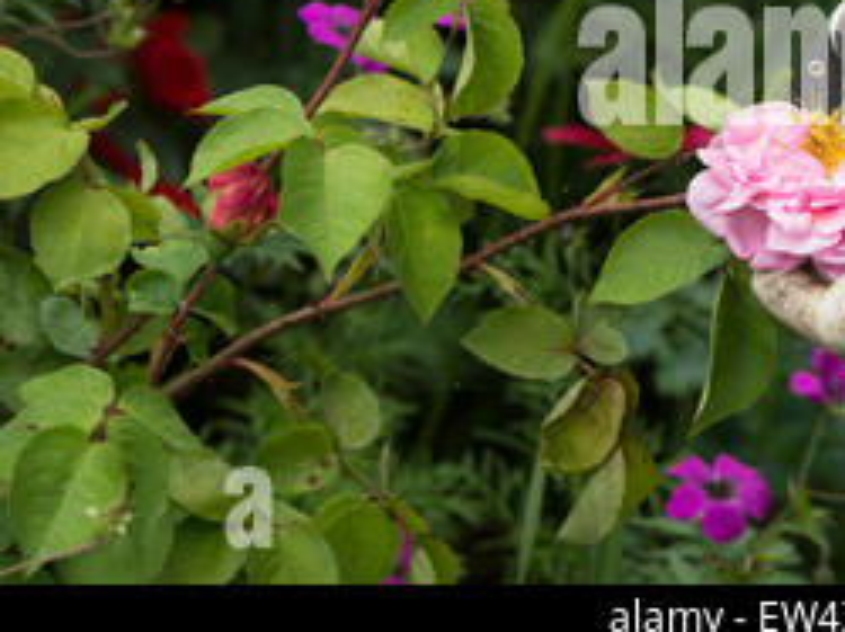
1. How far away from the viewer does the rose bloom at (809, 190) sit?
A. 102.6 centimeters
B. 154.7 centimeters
A. 102.6 centimeters
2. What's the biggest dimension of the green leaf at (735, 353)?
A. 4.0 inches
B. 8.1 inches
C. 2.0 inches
C. 2.0 inches
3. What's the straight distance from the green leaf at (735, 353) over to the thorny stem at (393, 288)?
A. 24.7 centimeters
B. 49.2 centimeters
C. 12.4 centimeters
C. 12.4 centimeters
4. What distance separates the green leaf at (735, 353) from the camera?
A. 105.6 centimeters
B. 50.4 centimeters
A. 105.6 centimeters
